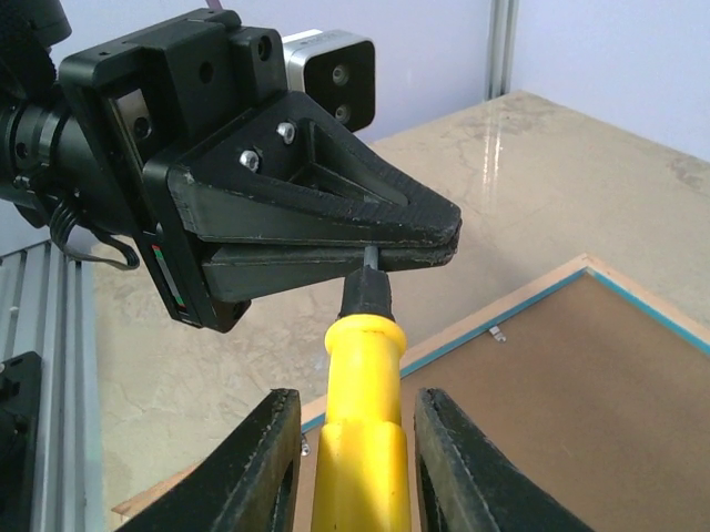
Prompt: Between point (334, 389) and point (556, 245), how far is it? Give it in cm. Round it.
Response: about 42 cm

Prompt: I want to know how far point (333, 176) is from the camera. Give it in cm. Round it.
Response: about 16 cm

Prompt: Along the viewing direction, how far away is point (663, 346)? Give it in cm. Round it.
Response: about 33 cm

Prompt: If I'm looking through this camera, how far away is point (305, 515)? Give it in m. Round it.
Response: about 0.28 m

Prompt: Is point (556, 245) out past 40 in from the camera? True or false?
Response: false

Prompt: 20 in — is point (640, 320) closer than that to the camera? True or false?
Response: true

